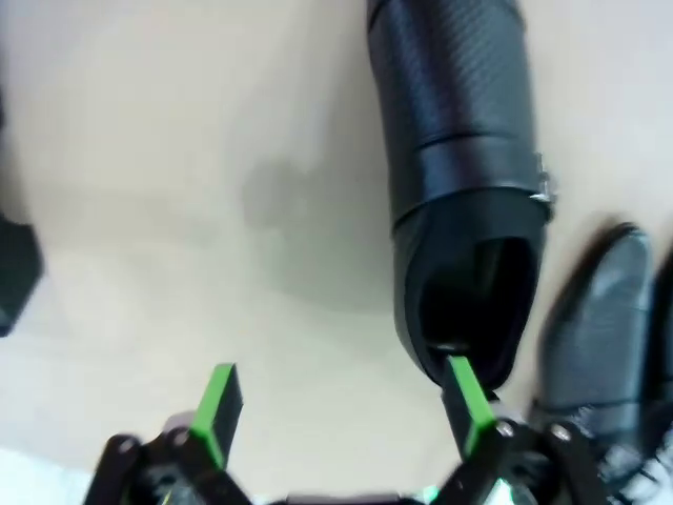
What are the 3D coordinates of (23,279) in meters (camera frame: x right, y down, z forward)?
(-0.237, 0.015, 0.218)

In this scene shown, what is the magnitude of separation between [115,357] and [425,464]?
1.156ft

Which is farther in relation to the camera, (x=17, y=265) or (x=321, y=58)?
(x=17, y=265)

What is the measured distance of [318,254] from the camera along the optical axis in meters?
0.246

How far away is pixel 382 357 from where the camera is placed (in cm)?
29.6

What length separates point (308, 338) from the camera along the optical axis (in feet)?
0.928

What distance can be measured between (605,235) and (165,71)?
323 mm

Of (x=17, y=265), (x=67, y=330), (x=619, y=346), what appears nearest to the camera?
(x=17, y=265)

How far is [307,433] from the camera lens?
0.349m

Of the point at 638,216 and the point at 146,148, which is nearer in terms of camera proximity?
the point at 146,148

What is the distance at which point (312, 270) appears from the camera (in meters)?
0.253

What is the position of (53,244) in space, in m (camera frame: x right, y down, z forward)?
(-0.215, -0.011, 0.232)

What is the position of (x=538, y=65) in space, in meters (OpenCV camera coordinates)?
(0.120, -0.115, 0.185)

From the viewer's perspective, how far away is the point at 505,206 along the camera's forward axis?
0.129m

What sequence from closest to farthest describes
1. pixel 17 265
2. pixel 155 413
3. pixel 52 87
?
pixel 52 87 → pixel 17 265 → pixel 155 413

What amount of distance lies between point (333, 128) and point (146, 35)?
0.403ft

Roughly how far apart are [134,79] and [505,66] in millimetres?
195

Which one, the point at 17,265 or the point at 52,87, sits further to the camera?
the point at 17,265

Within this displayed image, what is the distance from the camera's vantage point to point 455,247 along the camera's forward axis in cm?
13.6

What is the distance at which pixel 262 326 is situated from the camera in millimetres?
276

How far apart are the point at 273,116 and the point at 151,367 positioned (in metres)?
0.236

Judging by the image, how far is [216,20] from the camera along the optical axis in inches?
6.70

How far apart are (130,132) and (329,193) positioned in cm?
12.8
